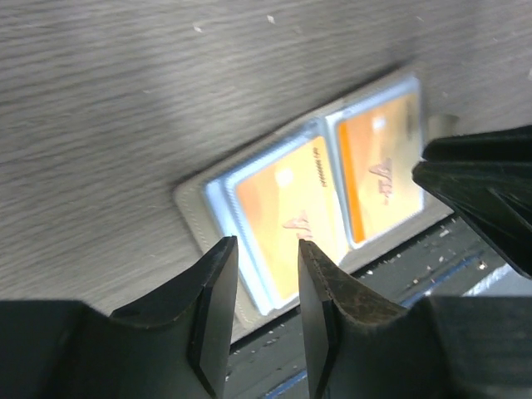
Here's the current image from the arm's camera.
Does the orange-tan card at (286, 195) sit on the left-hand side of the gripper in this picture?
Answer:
No.
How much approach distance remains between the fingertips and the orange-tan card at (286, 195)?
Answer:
The orange-tan card at (286, 195): 0.038 m.
